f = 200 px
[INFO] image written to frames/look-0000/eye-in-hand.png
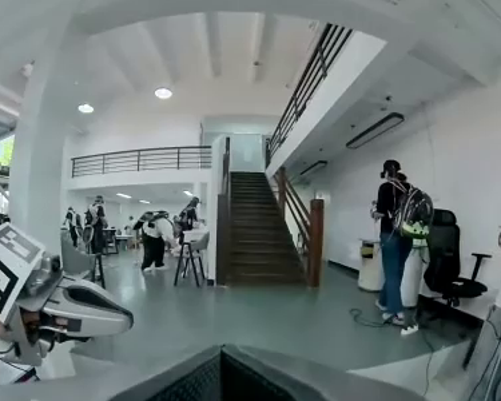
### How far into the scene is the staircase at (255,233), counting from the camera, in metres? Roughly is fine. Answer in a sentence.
From the lens, the staircase at (255,233) is about 3.9 metres away.

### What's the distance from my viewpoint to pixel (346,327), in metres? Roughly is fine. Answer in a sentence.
Along the camera's viewing axis, pixel (346,327) is 1.5 metres out.

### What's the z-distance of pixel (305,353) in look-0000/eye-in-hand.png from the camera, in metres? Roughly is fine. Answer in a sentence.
The estimated depth of pixel (305,353) in look-0000/eye-in-hand.png from the camera is 1.2 metres.

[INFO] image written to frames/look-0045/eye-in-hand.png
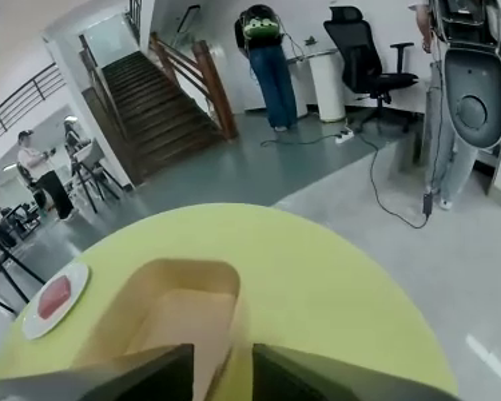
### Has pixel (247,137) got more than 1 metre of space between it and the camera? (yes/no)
yes

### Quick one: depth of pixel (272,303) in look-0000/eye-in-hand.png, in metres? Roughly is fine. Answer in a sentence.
Pixel (272,303) in look-0000/eye-in-hand.png sits 2.1 metres from the camera.

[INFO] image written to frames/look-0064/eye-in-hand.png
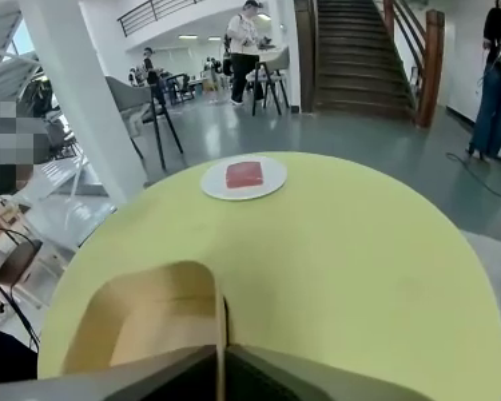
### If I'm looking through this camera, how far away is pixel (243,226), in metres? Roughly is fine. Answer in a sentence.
The depth of pixel (243,226) is 0.3 metres.

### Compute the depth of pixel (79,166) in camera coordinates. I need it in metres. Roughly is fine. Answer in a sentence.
Pixel (79,166) sits 1.1 metres from the camera.

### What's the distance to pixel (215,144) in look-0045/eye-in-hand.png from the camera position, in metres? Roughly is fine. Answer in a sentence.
The distance between the lens and pixel (215,144) in look-0045/eye-in-hand.png is 2.8 metres.

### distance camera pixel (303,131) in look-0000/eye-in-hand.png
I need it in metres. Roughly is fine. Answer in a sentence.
The depth of pixel (303,131) in look-0000/eye-in-hand.png is 3.4 metres.

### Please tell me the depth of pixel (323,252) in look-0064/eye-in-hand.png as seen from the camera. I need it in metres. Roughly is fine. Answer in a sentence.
Along the camera's viewing axis, pixel (323,252) in look-0064/eye-in-hand.png is 0.2 metres out.

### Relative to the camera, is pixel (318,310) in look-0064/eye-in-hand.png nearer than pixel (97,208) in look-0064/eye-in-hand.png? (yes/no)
yes

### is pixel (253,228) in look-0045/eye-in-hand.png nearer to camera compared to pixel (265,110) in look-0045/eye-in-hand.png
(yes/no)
yes

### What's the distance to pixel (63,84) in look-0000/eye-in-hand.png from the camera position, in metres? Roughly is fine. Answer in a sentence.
In camera coordinates, pixel (63,84) in look-0000/eye-in-hand.png has a depth of 1.0 metres.

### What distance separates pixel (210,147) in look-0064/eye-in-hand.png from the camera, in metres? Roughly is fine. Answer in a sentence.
The camera is separated from pixel (210,147) in look-0064/eye-in-hand.png by 1.9 metres.

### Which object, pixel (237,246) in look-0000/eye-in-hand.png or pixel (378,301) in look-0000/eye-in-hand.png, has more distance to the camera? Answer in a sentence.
In terms of distance to the camera, between pixel (237,246) in look-0000/eye-in-hand.png and pixel (378,301) in look-0000/eye-in-hand.png the larger belongs to pixel (237,246) in look-0000/eye-in-hand.png.

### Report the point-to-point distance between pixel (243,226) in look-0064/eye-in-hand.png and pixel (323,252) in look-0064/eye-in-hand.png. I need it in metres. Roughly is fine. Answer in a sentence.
In the real scene, pixel (243,226) in look-0064/eye-in-hand.png and pixel (323,252) in look-0064/eye-in-hand.png are separated by 0.1 metres, point to point.

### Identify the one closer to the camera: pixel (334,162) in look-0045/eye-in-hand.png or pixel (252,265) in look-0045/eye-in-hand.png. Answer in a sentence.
Of pixel (334,162) in look-0045/eye-in-hand.png and pixel (252,265) in look-0045/eye-in-hand.png, the shallower in depth is pixel (252,265) in look-0045/eye-in-hand.png.

